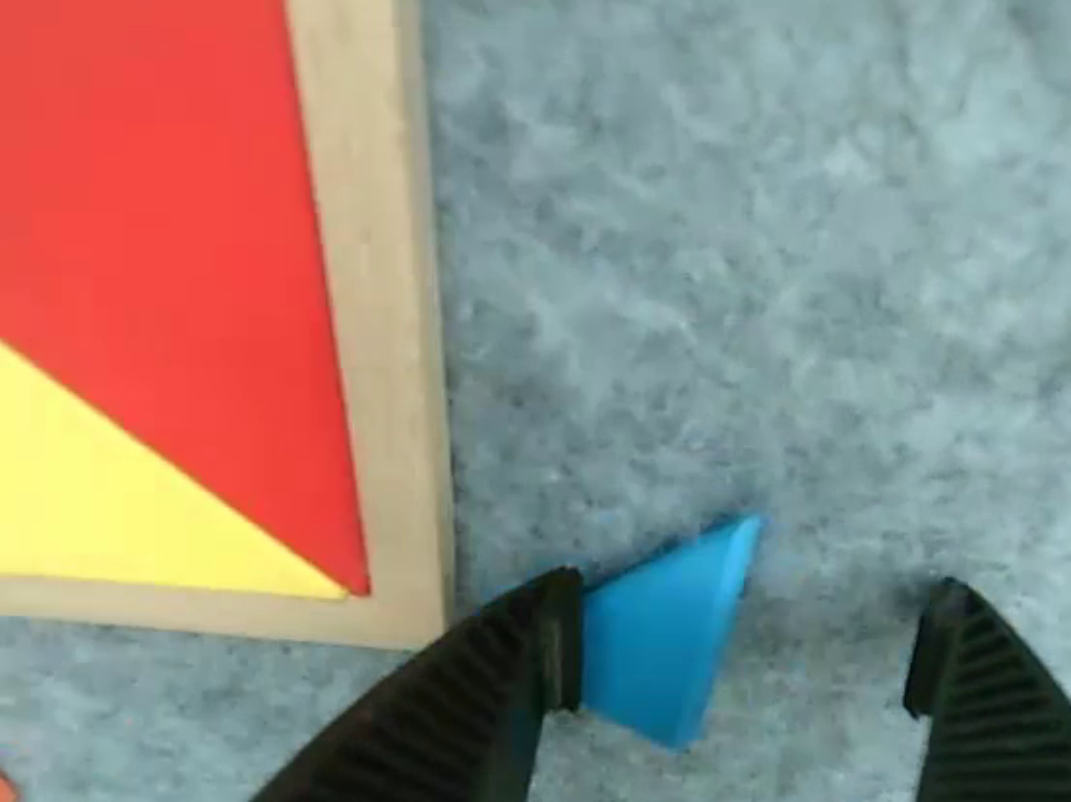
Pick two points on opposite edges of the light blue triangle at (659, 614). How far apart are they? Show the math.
Actual size ≈ 1.9 cm
Opposite edges: (587, 593), (726, 635)
Size in pixels = sqrt((726 - 587)^2 + (635 - 593)^2) = 145 px
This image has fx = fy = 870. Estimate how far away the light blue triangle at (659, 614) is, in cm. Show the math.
Depth = focal length * actual size / size in pixels = 870 * 1.9 / 145 = 11.4 cm
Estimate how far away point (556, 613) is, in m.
0.11
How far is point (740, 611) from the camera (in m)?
0.12
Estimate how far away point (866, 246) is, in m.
0.09
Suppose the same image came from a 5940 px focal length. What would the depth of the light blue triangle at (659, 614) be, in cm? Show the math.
Depth = focal length * actual size / size in pixels = 5940 * 1.9 / 145 = 77.8 cm
